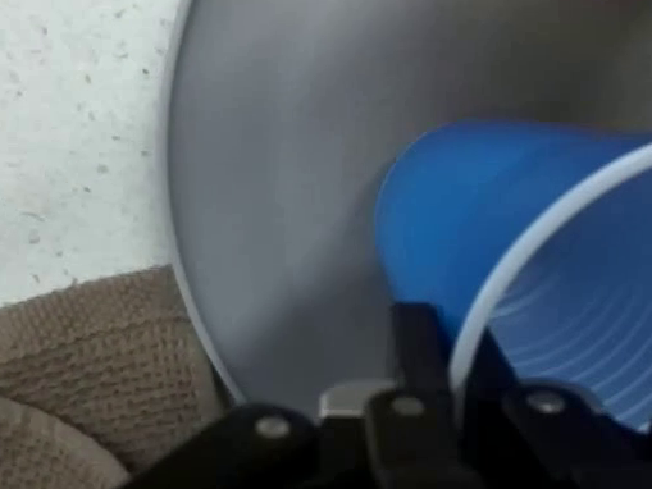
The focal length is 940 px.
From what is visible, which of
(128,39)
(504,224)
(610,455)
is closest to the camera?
(610,455)

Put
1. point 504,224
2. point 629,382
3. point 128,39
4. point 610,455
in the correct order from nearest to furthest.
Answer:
point 610,455 → point 504,224 → point 629,382 → point 128,39

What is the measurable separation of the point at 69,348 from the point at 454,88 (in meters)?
0.138

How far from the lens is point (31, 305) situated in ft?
0.912

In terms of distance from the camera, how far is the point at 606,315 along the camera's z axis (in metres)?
0.235

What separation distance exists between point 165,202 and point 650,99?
13.9 centimetres

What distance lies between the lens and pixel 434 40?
0.868ft

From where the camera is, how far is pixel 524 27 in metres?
0.265

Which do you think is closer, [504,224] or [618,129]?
[504,224]

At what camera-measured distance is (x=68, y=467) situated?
285 mm

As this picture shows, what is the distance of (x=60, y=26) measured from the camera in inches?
10.23

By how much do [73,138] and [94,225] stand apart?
0.087 feet

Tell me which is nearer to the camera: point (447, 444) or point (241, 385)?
point (447, 444)

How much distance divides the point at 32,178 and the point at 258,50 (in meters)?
0.077

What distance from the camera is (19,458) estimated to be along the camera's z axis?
0.941 feet

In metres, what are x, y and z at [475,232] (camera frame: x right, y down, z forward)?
(0.025, -0.002, 0.164)

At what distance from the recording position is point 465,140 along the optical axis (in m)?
0.232

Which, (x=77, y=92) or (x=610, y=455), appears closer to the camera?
(x=610, y=455)

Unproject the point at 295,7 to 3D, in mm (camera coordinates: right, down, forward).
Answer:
(-9, -65, 259)

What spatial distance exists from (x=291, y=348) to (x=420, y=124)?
0.253 ft

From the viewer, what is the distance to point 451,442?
0.394ft

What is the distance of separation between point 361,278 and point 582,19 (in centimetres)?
9.5

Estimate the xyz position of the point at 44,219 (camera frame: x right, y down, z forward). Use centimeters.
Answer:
(-8.5, -0.8, 27.6)
